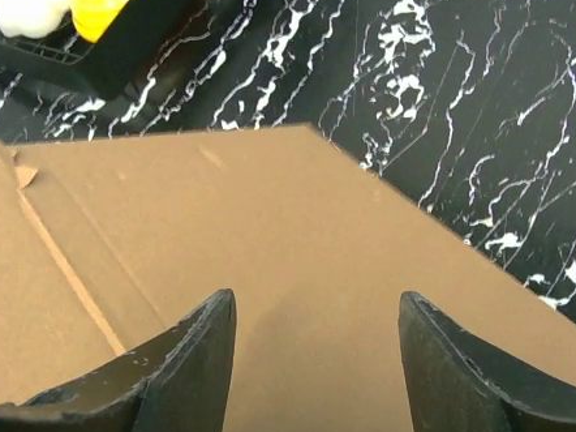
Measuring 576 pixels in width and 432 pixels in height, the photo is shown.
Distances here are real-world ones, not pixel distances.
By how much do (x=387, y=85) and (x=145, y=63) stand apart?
24.9cm

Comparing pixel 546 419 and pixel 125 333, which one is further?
pixel 125 333

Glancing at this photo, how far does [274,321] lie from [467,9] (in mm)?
346

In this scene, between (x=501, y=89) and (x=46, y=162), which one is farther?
(x=501, y=89)

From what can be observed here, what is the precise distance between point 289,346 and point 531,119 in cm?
27.0

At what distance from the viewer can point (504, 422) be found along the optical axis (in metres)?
0.06

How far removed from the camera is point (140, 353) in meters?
0.10

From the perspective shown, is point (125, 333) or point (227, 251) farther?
point (227, 251)

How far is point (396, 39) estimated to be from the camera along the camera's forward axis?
1.378 feet

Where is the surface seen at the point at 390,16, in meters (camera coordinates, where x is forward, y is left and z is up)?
(0.433, -0.087, 0.169)

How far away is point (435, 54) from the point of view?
1.310ft

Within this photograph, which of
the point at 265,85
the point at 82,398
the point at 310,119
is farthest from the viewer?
the point at 265,85

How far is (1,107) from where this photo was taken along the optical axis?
562 mm

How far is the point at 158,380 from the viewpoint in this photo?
0.08 m

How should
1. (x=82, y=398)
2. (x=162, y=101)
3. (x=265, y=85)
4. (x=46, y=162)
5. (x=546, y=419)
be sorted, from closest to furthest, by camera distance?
(x=546, y=419), (x=82, y=398), (x=46, y=162), (x=265, y=85), (x=162, y=101)

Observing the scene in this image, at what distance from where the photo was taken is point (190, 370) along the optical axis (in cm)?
9.8

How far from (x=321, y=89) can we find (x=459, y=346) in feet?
1.15

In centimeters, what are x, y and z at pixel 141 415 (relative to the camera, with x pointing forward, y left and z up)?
(7.3, 2.1, -2.8)

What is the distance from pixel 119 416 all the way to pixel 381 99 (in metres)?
0.36

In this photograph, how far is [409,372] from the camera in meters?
0.13

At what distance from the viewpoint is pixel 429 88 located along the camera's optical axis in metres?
0.39

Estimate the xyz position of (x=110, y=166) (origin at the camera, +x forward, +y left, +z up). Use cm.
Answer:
(21.9, 7.4, 2.1)

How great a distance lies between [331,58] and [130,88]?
7.85 inches
